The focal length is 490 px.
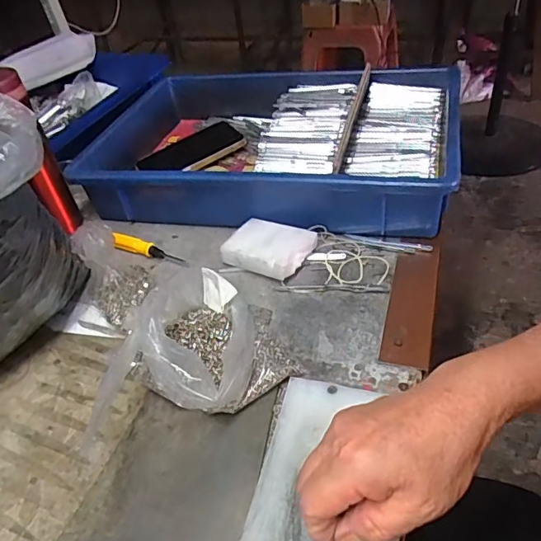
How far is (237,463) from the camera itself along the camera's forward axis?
13.67 inches

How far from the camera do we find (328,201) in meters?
0.490

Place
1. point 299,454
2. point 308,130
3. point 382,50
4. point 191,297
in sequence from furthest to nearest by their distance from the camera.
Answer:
point 382,50 > point 308,130 > point 191,297 > point 299,454

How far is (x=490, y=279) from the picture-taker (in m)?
1.312

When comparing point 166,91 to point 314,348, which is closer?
point 314,348

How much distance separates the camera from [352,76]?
646 millimetres

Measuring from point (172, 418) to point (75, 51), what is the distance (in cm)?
65.5

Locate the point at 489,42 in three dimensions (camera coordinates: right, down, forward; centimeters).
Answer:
(86.3, -89.9, 192.5)

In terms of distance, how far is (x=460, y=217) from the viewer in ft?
4.763

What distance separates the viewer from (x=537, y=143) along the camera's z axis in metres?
1.635

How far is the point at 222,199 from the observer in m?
0.526

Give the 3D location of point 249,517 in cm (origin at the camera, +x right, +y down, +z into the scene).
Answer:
(-1.4, 15.9, 31.4)

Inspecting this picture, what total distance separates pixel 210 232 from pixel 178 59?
2.084 metres

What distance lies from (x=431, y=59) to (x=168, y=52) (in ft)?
3.920

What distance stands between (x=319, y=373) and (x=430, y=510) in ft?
0.547

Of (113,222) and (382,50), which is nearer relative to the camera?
(113,222)

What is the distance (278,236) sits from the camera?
0.497 m

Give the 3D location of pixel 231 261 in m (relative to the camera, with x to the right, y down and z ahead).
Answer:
(-0.040, -0.010, 0.499)

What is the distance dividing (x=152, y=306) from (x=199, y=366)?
2.59 inches

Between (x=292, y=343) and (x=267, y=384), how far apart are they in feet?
0.175

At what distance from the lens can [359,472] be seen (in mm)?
236

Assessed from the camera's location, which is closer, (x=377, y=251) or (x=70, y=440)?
(x=70, y=440)

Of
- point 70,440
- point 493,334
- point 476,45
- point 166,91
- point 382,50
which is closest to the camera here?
point 70,440
